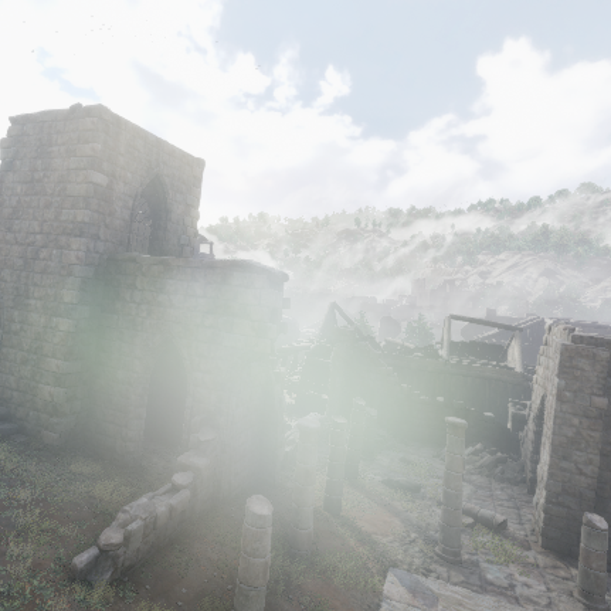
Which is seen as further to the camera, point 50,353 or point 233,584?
point 50,353

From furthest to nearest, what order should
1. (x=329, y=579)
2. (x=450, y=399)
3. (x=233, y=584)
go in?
(x=450, y=399), (x=329, y=579), (x=233, y=584)

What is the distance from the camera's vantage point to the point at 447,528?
1436 centimetres

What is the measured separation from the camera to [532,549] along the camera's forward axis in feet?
52.7

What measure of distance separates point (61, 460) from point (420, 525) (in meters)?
11.5

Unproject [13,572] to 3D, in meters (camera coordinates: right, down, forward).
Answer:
(-5.26, 4.72, 8.25)

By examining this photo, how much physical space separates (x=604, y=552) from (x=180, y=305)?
12.9 m

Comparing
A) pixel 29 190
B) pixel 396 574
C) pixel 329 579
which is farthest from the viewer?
pixel 29 190

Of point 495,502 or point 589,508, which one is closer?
point 589,508

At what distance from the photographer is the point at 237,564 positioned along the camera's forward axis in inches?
425

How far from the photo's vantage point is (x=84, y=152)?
42.8 feet

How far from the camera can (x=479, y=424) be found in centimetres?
2600

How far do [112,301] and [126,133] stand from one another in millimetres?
5595

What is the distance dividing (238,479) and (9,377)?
26.1 ft

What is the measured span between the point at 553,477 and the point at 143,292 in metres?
14.2

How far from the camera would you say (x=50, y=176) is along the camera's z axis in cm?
1362

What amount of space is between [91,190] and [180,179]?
4.67 meters

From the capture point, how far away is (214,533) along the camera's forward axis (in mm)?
11401

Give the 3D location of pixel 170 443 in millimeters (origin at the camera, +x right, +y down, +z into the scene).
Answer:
(-5034, 4962, 16952)

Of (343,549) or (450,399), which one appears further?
(450,399)

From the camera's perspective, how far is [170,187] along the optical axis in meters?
16.7

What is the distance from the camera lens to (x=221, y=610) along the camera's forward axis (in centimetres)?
942

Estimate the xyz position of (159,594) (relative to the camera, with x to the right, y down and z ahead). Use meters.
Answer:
(-2.90, 5.55, 9.29)
